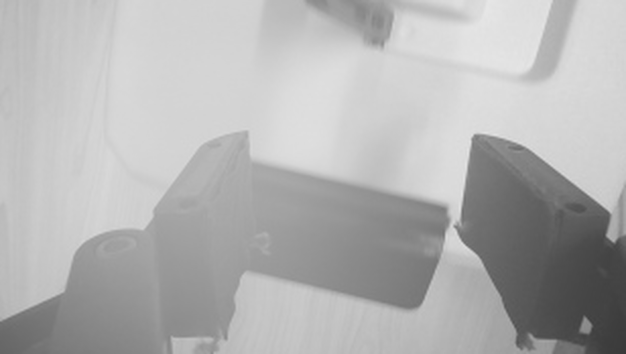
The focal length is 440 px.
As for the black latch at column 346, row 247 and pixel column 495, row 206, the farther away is the black latch at column 346, row 247.
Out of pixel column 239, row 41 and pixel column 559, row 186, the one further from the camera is pixel column 239, row 41.
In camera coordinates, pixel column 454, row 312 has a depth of 0.307 m.
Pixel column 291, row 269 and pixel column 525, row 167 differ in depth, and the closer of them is pixel column 525, row 167.
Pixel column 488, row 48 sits 0.134 m from the camera.
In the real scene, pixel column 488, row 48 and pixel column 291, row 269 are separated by 0.095 m, point to point.
